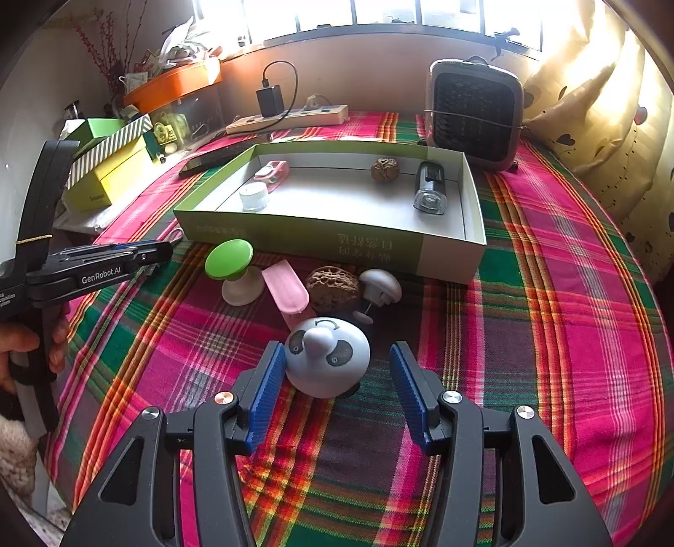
Would you say the walnut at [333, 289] is wider than 4 centimeters?
=> No.
In the picture, is the small heater further left or further right than the walnut?
=> Right.
Should the small heater go down or up in the frame in order to reach the walnut?
=> Down.
If the robot picked up the small heater and carried it to the walnut, would that object end up farther from the camera or closer to it than where it started?
=> Closer.
